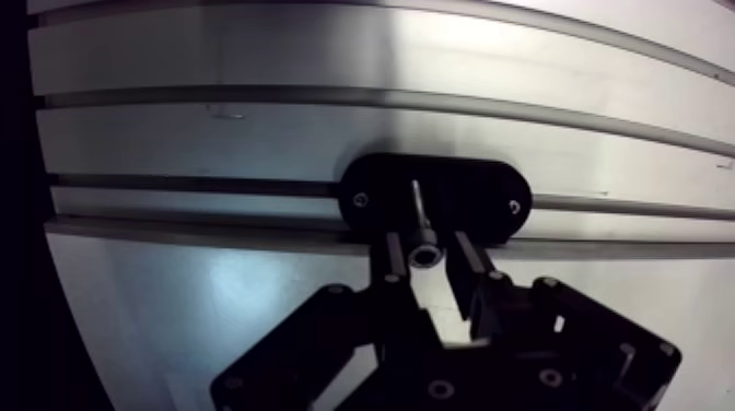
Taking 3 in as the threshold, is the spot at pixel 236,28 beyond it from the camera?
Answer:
Yes.
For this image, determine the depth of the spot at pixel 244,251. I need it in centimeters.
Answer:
Roughly 22.1 cm from the viewpoint.
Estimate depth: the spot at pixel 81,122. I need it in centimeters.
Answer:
20.0 cm from the camera.
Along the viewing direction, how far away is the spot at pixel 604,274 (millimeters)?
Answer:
It's 234 mm away.
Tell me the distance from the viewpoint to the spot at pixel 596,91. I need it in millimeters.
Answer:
The depth is 194 mm.
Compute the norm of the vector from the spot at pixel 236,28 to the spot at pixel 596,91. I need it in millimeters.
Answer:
About 190 mm, straight-line.
